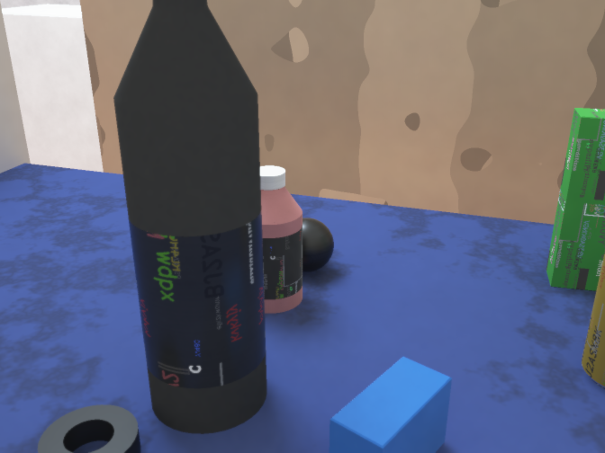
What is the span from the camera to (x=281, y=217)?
56.1cm

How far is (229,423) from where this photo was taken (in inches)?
17.71

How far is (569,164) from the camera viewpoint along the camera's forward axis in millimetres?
599

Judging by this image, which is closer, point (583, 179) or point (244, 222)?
point (244, 222)

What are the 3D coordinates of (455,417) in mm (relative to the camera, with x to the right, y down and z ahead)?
(114, 143, 459)

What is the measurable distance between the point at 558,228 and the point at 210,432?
15.70 inches

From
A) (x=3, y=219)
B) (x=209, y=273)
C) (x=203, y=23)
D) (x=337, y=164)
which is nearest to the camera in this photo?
(x=203, y=23)

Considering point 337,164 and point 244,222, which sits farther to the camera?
point 337,164

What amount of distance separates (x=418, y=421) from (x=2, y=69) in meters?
0.843

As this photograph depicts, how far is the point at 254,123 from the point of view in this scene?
0.389 meters

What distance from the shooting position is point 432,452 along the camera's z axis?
421 millimetres

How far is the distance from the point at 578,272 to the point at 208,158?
1.422 ft

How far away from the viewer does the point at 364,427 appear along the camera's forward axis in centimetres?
37.0

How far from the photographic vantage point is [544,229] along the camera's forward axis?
0.773 m

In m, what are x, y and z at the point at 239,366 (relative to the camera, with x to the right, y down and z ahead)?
(-0.044, 0.097, 0.436)

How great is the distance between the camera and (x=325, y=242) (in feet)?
2.117

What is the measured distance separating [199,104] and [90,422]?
0.775 ft

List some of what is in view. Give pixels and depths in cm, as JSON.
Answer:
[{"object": "block", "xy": [395, 413], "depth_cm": 38.0}]
